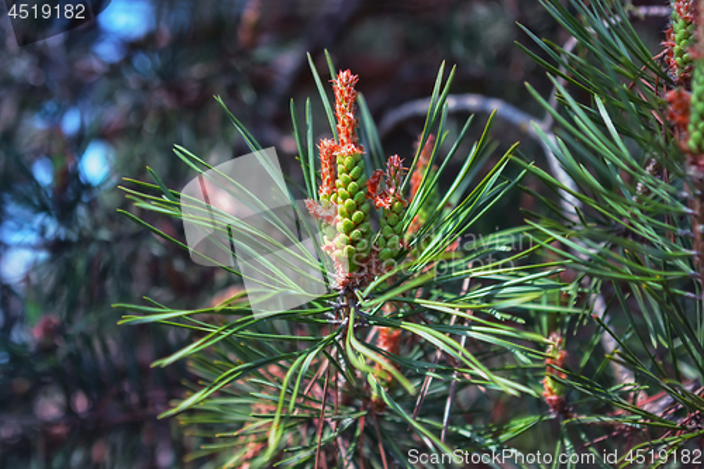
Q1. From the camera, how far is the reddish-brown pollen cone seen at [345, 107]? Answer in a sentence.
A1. It's about 158 mm away.

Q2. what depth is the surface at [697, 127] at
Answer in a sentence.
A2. It's roughly 135 mm from the lens.

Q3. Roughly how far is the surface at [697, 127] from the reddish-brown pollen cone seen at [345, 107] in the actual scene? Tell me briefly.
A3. Best guess: 93 mm.

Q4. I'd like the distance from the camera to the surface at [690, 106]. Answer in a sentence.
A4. The camera is 134 mm from the surface at [690, 106].

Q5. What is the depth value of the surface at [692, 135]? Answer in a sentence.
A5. The camera is 136 mm from the surface at [692, 135].

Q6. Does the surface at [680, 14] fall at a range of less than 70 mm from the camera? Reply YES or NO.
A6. NO

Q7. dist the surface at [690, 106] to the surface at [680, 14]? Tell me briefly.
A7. Straight line: 38 mm.

